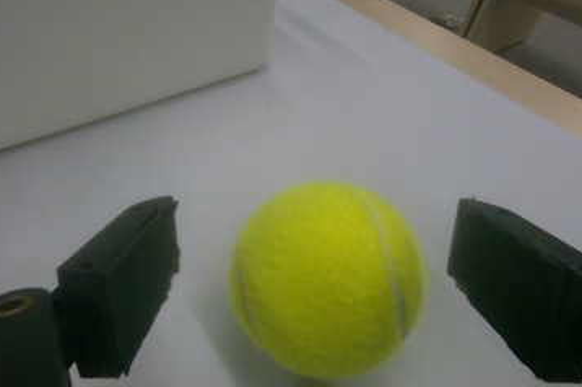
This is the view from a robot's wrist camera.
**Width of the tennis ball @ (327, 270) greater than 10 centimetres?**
no

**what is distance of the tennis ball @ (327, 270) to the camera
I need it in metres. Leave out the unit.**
0.097

